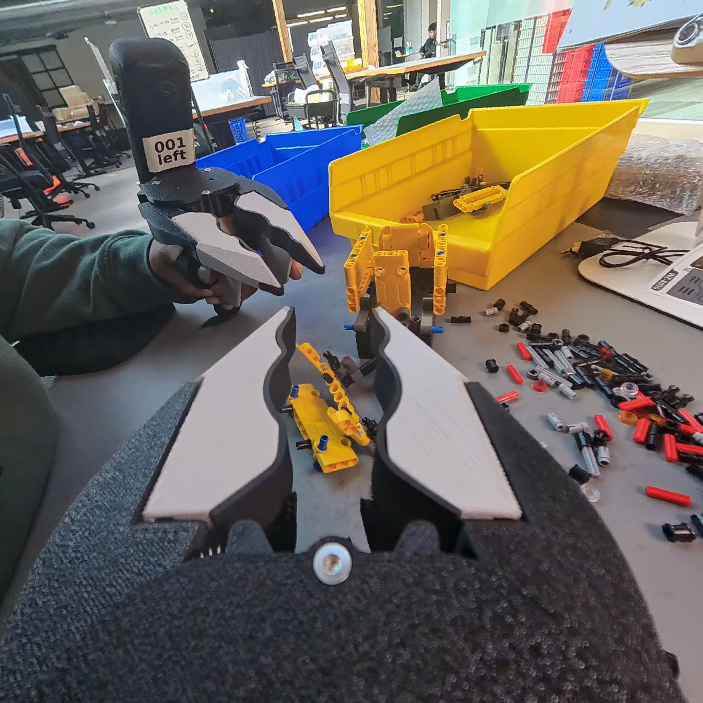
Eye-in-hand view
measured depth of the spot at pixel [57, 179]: 149 inches.
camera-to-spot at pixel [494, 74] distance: 186 inches.
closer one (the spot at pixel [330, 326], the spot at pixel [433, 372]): The spot at pixel [433, 372].
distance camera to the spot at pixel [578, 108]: 16 inches.
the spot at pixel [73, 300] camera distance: 12 inches.
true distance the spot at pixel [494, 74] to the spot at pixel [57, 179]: 229 inches.
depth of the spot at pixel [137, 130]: 9 inches.
